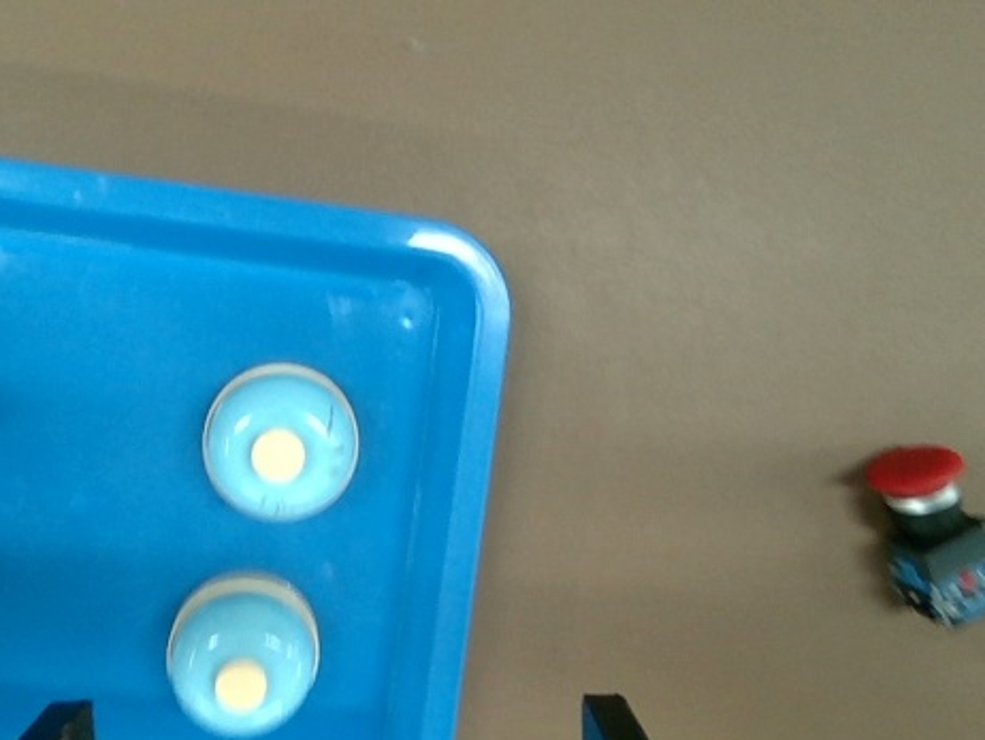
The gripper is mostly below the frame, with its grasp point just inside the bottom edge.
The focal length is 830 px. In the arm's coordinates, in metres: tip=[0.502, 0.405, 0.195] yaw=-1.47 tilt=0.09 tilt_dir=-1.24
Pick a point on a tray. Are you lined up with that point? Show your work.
Tray: pixel (444, 538)
Spot straight below the gripper: (321, 507)
Gap right in the image ≈ 0.049 m
Gap up in the image ≈ -0.009 m
Image right, in the arm's axes = (cos(yaw), sin(yaw)) = (cos(-1.47), sin(-1.47)) = (0.101, -0.995)
Image up, in the arm's axes = (-sin(yaw), cos(yaw)) = (0.995, 0.101)
Move = gap right × image right + gap up × image up = 0.049 × (0.101, -0.995) + (-0.009) × (0.995, 0.101) = (-0.004, -0.050) m
Target = tip + move = (0.502, 0.405) + (-0.004, -0.050) = (0.498, 0.355) m
Distance to move = √((-0.004)² + (-0.050)²) = 0.050 m
Lined up (within 0.02 m)? 0.050 ≥ 0.02, so no
